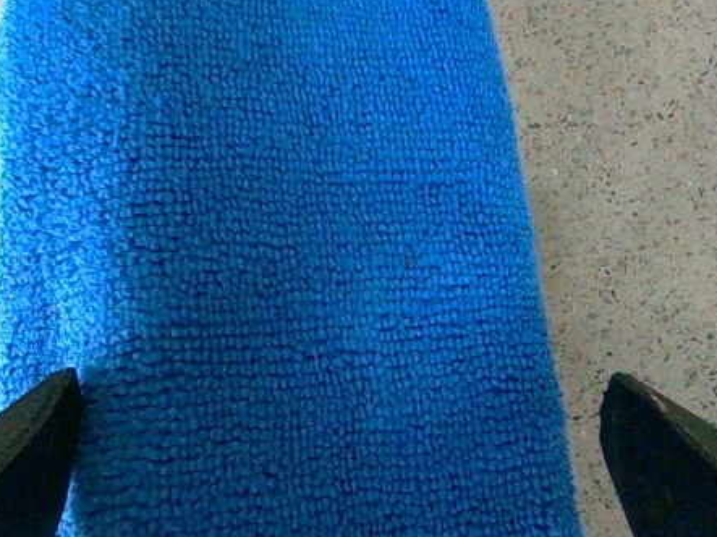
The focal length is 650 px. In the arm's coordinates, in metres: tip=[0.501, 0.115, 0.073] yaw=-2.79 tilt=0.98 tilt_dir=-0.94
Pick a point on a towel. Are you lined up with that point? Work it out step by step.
Towel: at (259, 211)
Spot straight below the gripper: (330, 397)
Offset right in the image ≈ -0.009 m
Offset up in the image ≈ 0.029 m
Image right, in the arm's axes = (cos(yaw), sin(yaw)) = (cos(-2.79), sin(-2.79)) = (-0.939, -0.344)
Image up, in the arm's axes = (-sin(yaw), cos(yaw)) = (0.344, -0.939)
Move = offset right · image right + offset up · image up = -0.009 · (-0.939, -0.344) + 0.029 · (0.344, -0.939) = (0.018, -0.024) m
Target = tip + move = (0.501, 0.115) + (0.018, -0.024) = (0.519, 0.091) m
Length of the move = √(0.018² + (-0.024)²) = 0.030 m
Lined up (within 0.02 m)? 0.030 ≥ 0.02, so no
